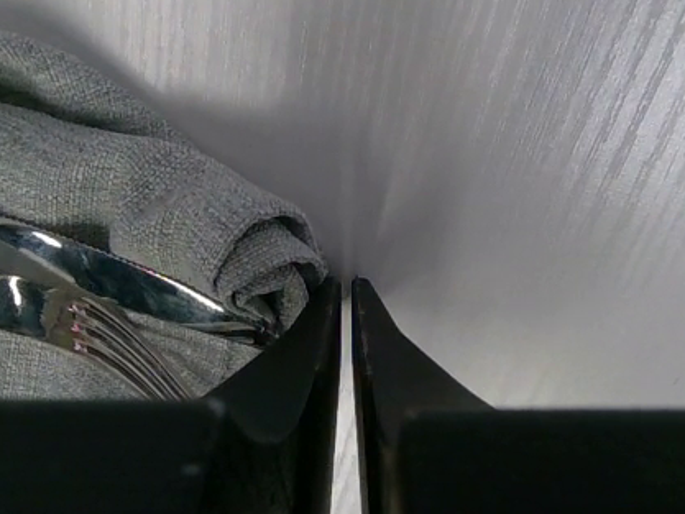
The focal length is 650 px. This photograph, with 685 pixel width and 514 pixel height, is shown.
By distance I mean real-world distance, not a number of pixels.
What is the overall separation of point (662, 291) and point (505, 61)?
0.198 ft

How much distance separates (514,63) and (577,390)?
0.080 m

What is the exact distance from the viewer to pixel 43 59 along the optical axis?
128 millimetres

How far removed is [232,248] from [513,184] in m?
0.059

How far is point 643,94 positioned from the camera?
0.116 m

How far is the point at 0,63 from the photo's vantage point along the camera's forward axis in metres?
0.128

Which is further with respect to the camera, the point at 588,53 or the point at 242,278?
the point at 242,278

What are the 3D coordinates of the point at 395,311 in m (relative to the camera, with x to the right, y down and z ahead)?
(0.012, 0.012, 0.151)

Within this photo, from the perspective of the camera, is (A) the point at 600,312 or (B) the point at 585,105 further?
(A) the point at 600,312

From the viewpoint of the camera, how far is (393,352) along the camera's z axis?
0.329 ft

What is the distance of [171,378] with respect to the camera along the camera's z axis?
157 millimetres

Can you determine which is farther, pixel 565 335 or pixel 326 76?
pixel 565 335

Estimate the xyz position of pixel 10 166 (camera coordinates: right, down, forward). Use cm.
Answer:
(-6.9, -1.9, 13.3)

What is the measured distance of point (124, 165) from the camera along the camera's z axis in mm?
131

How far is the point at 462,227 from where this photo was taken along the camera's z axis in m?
0.137

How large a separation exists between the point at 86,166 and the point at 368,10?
0.065 m

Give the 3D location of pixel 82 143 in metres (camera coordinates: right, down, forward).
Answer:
(-0.054, -0.024, 0.132)

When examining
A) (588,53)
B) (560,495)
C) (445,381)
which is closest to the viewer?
(560,495)

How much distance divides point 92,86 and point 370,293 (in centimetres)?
7.1

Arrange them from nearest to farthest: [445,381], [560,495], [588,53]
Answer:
[560,495]
[445,381]
[588,53]

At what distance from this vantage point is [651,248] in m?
0.131

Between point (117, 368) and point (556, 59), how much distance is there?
4.72 inches

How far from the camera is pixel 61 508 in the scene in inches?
1.23
